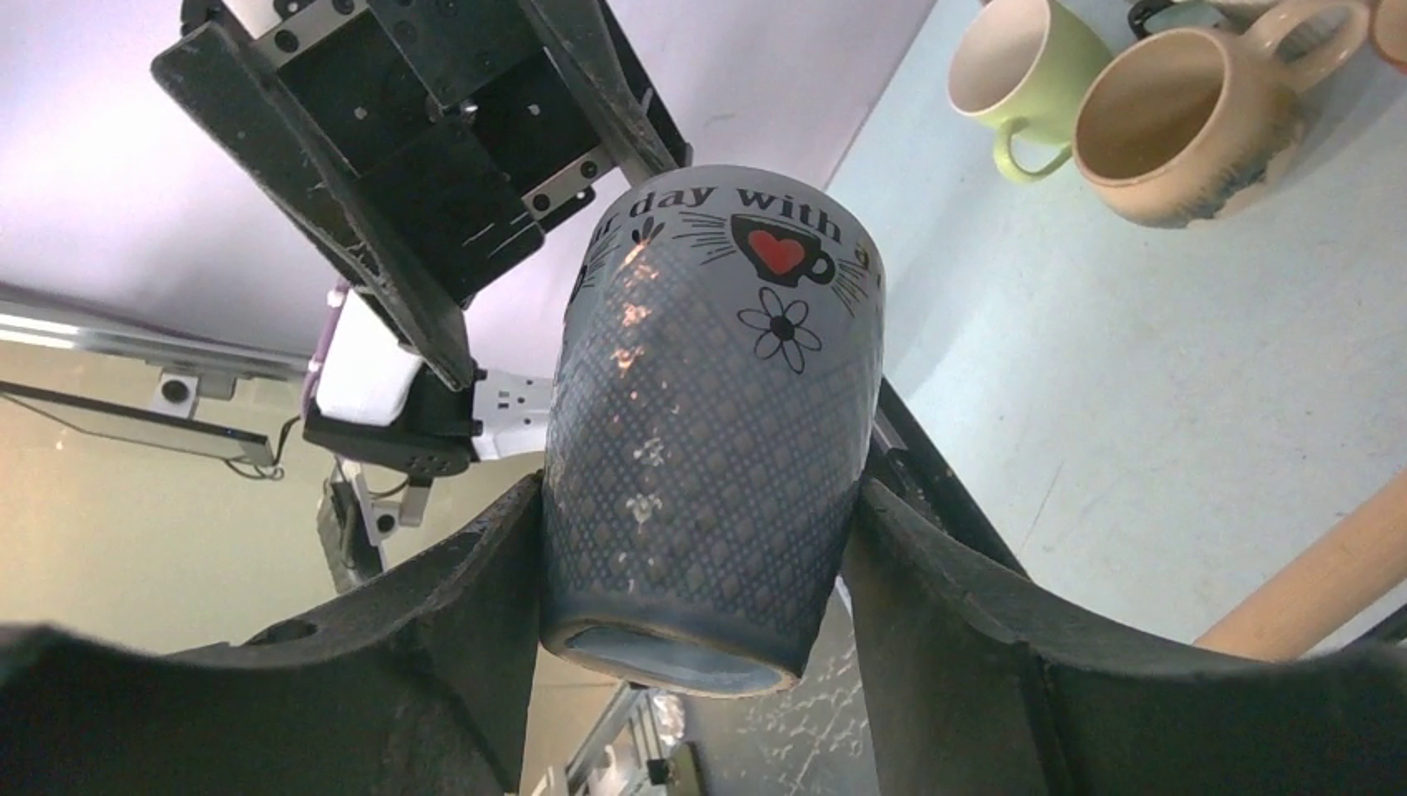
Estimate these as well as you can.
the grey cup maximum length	9.9 centimetres.
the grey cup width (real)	5.8 centimetres.
